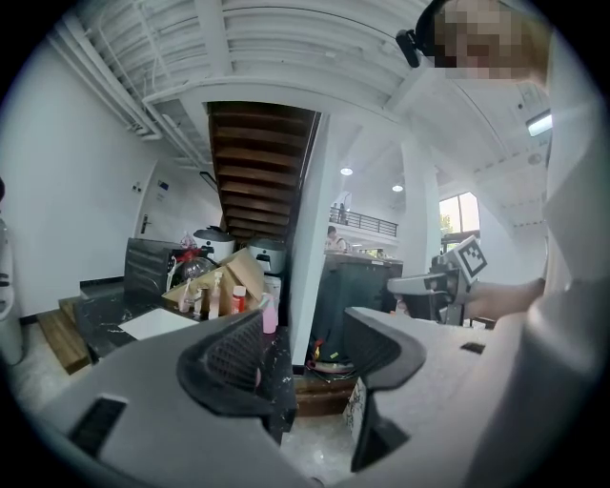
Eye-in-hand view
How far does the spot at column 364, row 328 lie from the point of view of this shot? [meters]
0.069

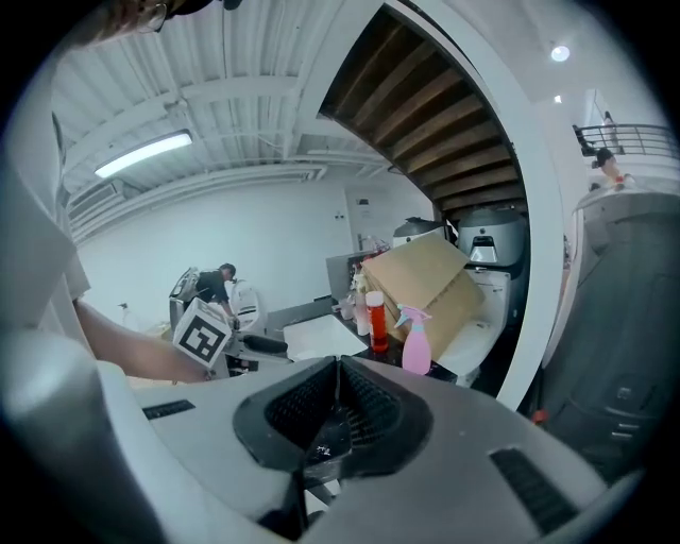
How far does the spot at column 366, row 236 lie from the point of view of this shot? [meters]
3.253

